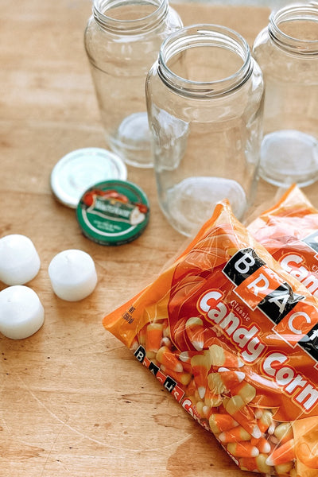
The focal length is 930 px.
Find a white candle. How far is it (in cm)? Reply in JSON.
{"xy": [72, 275], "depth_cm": 78.1}
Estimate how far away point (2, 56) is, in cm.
97.7
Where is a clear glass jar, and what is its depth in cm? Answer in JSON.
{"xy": [205, 123], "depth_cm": 78.1}
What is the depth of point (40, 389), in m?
0.76
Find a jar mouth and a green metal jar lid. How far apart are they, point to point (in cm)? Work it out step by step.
Jar mouth: pixel (200, 42), depth ≈ 78.5 cm
Green metal jar lid: pixel (113, 212), depth ≈ 84.9 cm
Gap across the image ≈ 16.1 cm
Depth gap = 84.9 - 78.5 = 6.4 cm
Distance = √(gap across the image² + depth gap²) = √(16.1² + 6.4²) = 17.3 cm
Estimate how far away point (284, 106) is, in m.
0.90
